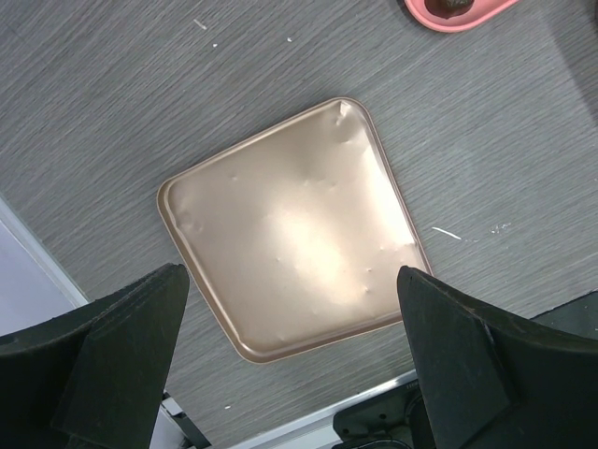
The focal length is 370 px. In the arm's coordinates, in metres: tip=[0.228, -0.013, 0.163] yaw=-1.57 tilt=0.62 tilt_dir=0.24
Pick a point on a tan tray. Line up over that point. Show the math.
Tan tray: pixel (290, 226)
Where the gripper would land: (323, 199)
Error right in the picture ~ -0.027 m
Error up in the picture ~ -0.024 m
Picture right, in the arm's axes = (cos(yaw), sin(yaw)) = (cos(-1.57), sin(-1.57)) = (0.001, -1.000)
Picture up, in the arm's axes = (-sin(yaw), cos(yaw)) = (1.000, 0.001)
Move = error right * picture right + error up * picture up = -0.027 * (0.001, -1.000) + (-0.024) * (1.000, 0.001) = (-0.024, 0.027) m
New position = tip + move = (0.228, -0.013) + (-0.024, 0.027) = (0.204, 0.014) m
Distance to move = sqrt((-0.024)**2 + 0.027**2) = 0.036 m
Lined up to begin with (within 0.02 m)? 0.036 >= 0.02, so no
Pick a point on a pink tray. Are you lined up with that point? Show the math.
Pink tray: pixel (426, 16)
Where the gripper would land: (323, 199)
Error right in the picture ~ 0.066 m
Error up in the picture ~ 0.127 m
Picture right, in the arm's axes = (cos(yaw), sin(yaw)) = (cos(-1.57), sin(-1.57)) = (0.001, -1.000)
Picture up, in the arm's axes = (-sin(yaw), cos(yaw)) = (1.000, 0.001)
Move = error right * picture right + error up * picture up = 0.066 * (0.001, -1.000) + 0.127 * (1.000, 0.001) = (0.127, -0.066) m
New position = tip + move = (0.228, -0.013) + (0.127, -0.066) = (0.355, -0.079) m
Distance to move = sqrt(0.127**2 + (-0.066)**2) = 0.143 m
Lined up (within 0.02 m)? 0.143 >= 0.02, so no
